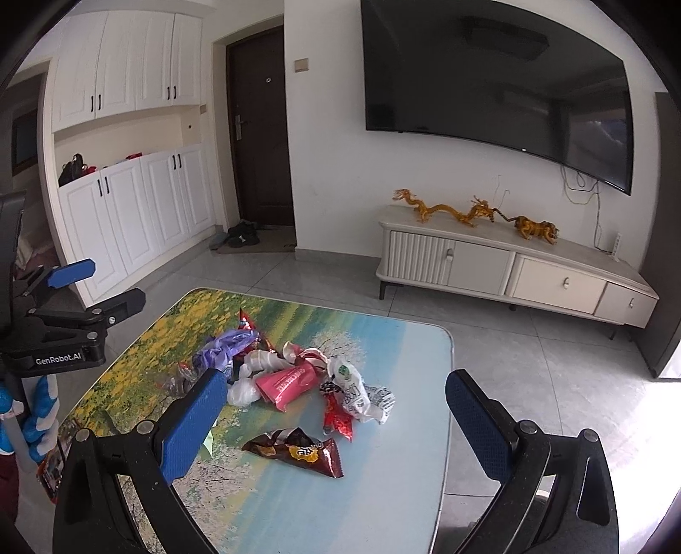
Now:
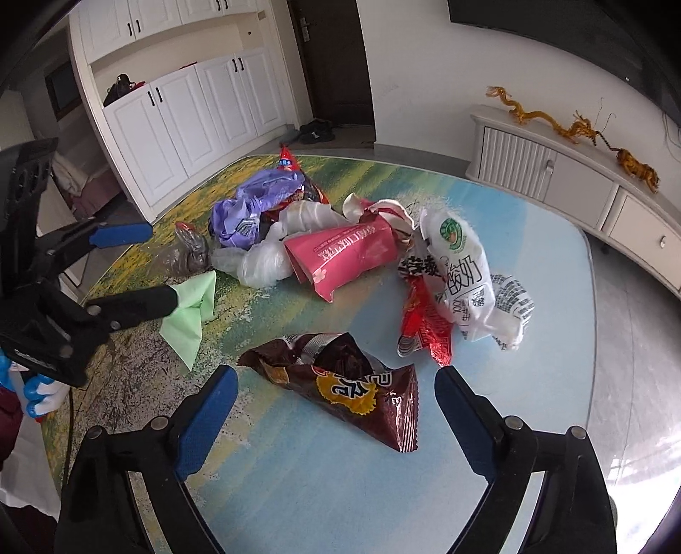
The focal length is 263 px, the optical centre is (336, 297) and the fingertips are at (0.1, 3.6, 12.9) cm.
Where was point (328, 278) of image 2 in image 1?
[282, 399]
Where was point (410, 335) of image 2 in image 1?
[329, 424]
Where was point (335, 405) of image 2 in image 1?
[299, 460]
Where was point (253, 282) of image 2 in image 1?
[238, 403]
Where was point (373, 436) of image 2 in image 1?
[320, 472]
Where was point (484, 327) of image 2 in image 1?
[366, 416]
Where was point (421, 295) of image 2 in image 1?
[333, 403]
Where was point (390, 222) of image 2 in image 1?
[312, 363]
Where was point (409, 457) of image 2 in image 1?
[341, 481]
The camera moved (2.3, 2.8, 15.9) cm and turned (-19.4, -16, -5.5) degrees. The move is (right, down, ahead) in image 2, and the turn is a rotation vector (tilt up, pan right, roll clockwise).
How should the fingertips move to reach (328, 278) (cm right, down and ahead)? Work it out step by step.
Match in image 1: (282, 399)
Lens distortion: too large to triangulate
Estimated depth ≈ 17.9 cm
Right of the camera = (x − centre x) × depth / focal length = (328 − 336) × 17.9 / 263 = -0.5 cm
Down from the camera = (y − centre y) × depth / focal length = (278 − 297) × 17.9 / 263 = -1.3 cm
From the fingertips = (right, down, depth) − fingertips = (-0.5, -1.3, 17.9) − (0.1, 3.6, 12.9) = (-0.6, -4.9, 5.0) cm
Would the fingertips close on that exact spot? no
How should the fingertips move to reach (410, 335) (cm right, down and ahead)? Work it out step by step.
Match in image 1: (329, 424)
Lens distortion: too large to triangulate
Estimated depth ≈ 13.9 cm
Right of the camera ≈ 4.1 cm
Down from the camera ≈ 2.1 cm
From the fingertips = (right, down, depth) − fingertips = (4.1, 2.1, 13.9) − (0.1, 3.6, 12.9) = (4.0, -1.5, 1.0) cm
Would the fingertips close on that exact spot? maybe
